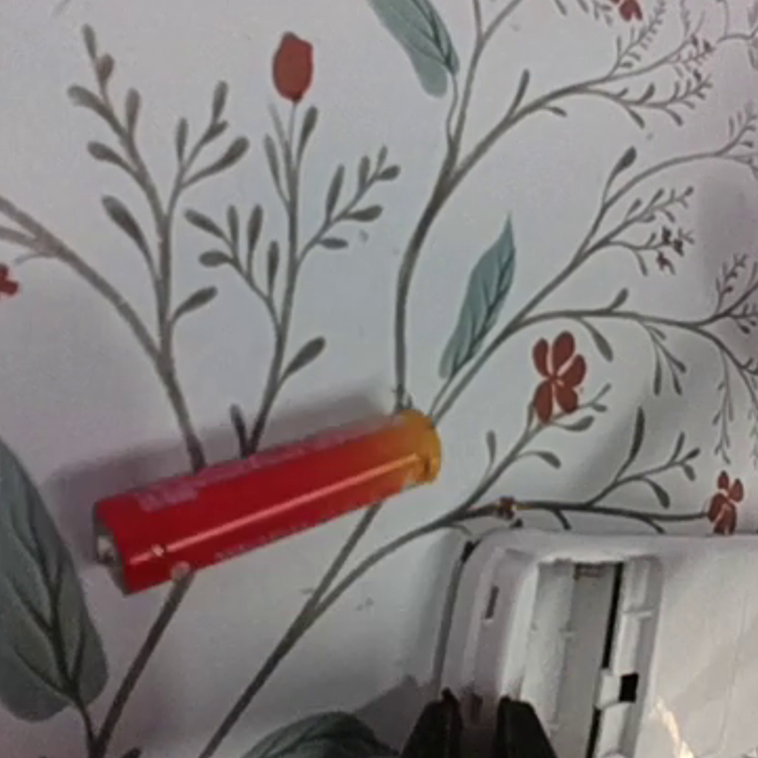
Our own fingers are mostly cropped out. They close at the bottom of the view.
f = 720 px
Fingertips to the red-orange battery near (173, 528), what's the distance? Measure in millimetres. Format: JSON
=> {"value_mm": 54}
